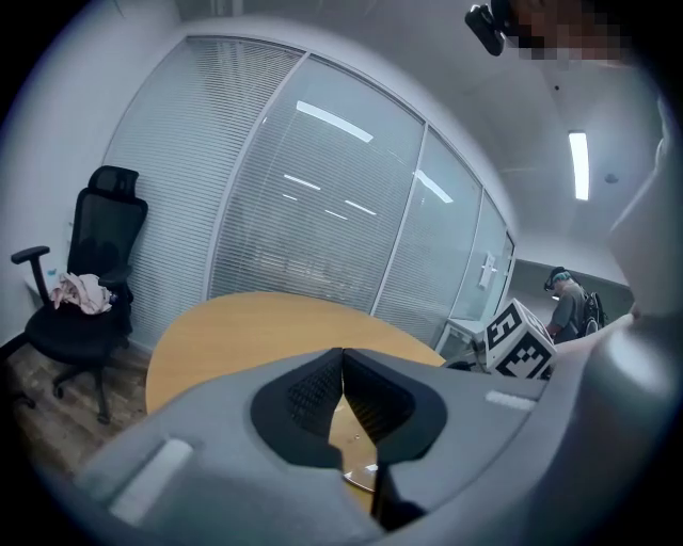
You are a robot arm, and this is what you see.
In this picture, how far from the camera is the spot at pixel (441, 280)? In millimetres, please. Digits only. 1407
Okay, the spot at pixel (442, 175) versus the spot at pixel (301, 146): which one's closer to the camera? spot at pixel (301, 146)
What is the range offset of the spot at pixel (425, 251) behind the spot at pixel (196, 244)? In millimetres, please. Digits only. 543
